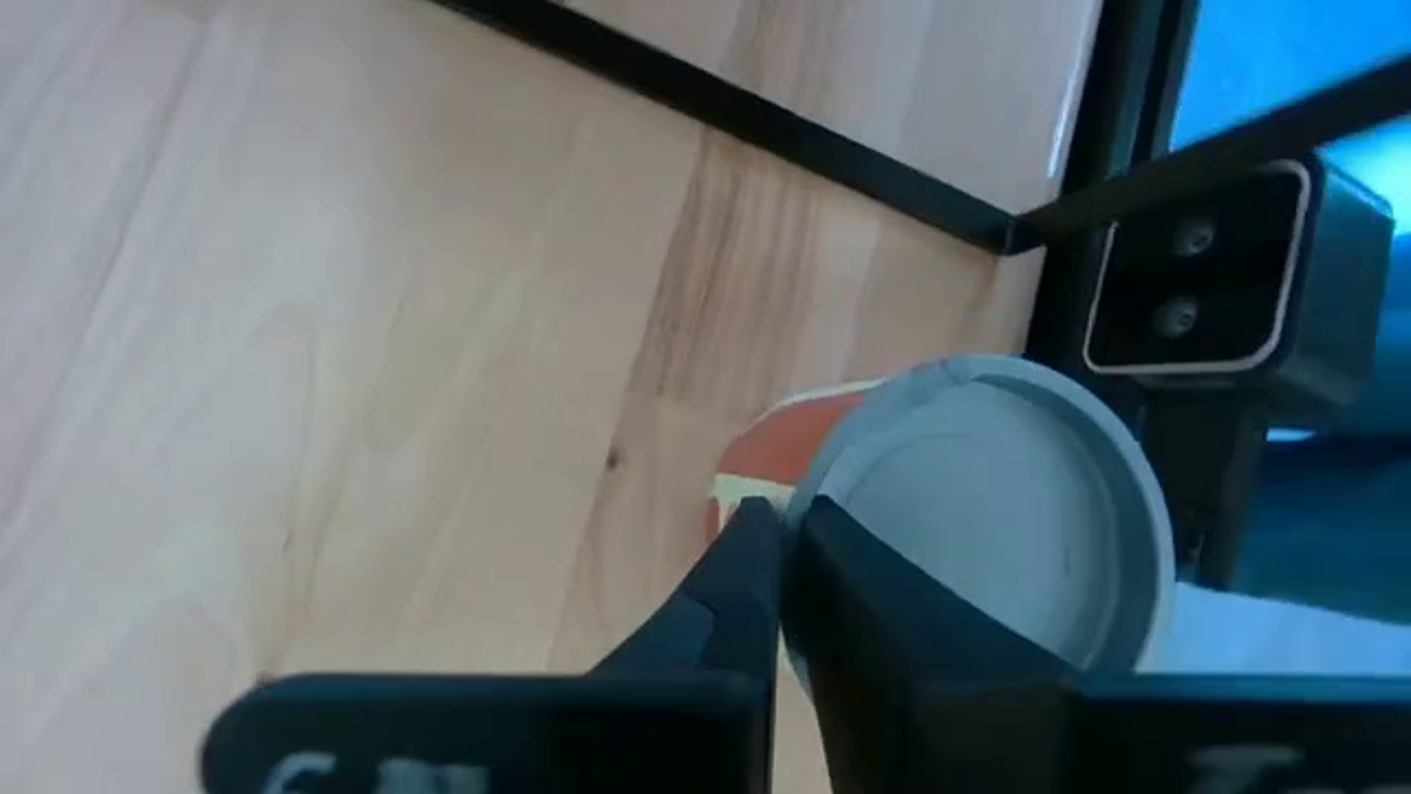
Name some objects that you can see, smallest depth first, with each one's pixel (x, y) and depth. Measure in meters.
black metal frame: [1138, 58]; 0.174 m
black metal frame: [1138, 60]; 0.174 m

